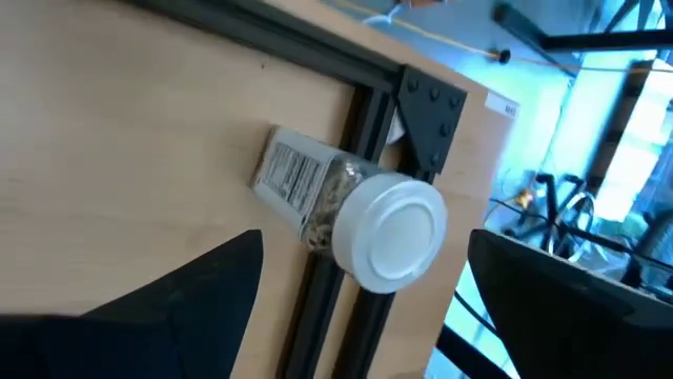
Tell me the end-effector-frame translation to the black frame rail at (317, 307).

2.5 cm left; 10.9 cm down; 10.5 cm forward

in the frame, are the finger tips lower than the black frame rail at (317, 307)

no

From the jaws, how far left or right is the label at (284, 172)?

3.8 cm left

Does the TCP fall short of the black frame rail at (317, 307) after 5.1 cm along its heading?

yes

